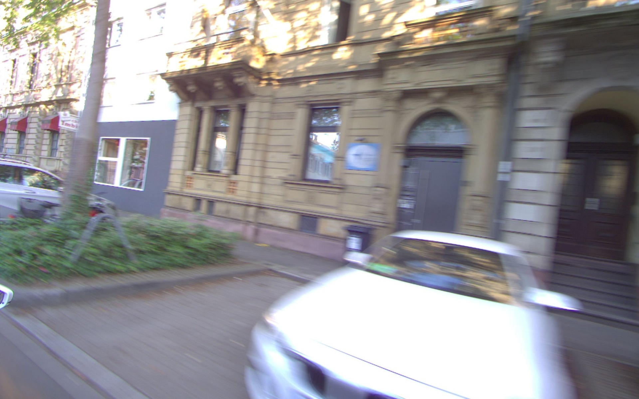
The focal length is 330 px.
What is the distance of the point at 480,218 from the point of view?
6862 millimetres

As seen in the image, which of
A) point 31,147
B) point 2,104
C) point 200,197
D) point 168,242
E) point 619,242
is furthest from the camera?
point 2,104

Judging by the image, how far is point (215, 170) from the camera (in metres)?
12.5

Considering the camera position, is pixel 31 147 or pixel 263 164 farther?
pixel 31 147

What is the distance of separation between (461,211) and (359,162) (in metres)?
2.85

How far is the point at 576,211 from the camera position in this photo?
7422 mm

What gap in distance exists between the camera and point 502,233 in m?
6.92

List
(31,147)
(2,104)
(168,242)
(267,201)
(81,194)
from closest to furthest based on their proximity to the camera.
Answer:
(81,194) → (168,242) → (267,201) → (31,147) → (2,104)

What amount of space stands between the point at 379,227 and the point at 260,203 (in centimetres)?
415

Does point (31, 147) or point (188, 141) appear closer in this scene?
point (188, 141)

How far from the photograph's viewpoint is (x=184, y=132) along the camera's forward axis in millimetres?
12249

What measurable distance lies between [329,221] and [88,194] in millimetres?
5570

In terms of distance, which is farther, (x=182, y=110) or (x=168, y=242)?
(x=182, y=110)

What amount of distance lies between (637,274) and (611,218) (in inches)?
56.9

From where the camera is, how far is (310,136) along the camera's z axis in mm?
9977

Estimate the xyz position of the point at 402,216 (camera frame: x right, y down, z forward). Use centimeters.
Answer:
(205, 19, 824)

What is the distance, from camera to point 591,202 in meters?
7.29

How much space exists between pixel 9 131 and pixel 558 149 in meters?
30.1

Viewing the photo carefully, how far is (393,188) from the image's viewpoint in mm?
8150

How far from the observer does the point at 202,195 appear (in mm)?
11326

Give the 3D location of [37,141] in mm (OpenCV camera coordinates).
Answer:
(-16346, -3732, 18955)

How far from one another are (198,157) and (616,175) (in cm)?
1187

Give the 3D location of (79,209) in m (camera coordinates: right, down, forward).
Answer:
(-3.54, 0.02, 4.82)
